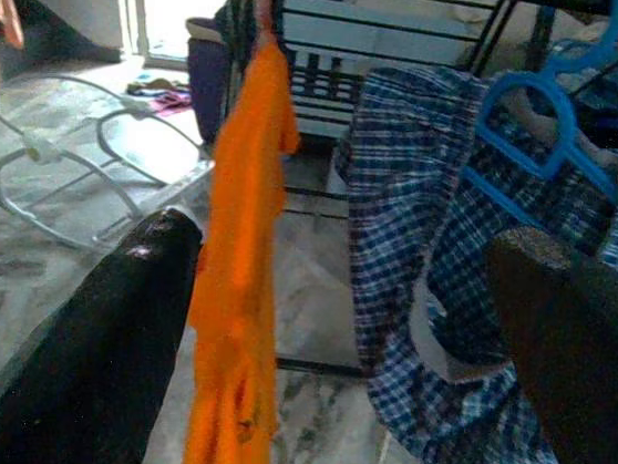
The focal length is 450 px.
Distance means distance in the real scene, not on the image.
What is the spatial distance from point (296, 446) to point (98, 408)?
913 mm

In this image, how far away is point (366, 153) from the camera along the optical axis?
0.390 meters

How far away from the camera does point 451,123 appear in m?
0.376

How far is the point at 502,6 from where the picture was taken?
38.82 inches

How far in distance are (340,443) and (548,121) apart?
0.764 m

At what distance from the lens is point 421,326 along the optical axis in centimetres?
38.3

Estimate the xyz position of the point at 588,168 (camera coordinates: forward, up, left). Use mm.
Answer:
(323, 45, -201)

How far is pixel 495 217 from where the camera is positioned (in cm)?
37.0

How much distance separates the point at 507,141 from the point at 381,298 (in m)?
0.168

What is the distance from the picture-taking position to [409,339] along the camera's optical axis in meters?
0.383

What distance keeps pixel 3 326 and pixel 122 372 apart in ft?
3.836

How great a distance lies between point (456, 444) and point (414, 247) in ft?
0.541

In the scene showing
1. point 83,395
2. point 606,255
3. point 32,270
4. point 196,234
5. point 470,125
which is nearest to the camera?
point 83,395

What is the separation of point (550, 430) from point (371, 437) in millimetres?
930

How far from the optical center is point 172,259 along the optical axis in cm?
8.5

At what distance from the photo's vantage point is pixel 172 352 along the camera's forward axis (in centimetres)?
8.5

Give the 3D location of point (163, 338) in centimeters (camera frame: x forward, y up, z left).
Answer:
(7.9, -1.9, 2.6)

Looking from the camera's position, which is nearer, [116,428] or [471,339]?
[116,428]

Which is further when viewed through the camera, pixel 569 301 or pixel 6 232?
pixel 6 232

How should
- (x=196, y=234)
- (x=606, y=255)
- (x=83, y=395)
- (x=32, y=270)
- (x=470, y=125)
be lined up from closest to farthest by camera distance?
(x=83, y=395)
(x=196, y=234)
(x=606, y=255)
(x=470, y=125)
(x=32, y=270)

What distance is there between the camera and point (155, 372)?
2.97 inches

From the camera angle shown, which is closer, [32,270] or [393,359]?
[393,359]

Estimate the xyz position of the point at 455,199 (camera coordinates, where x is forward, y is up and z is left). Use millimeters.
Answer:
(384, 27, -125)
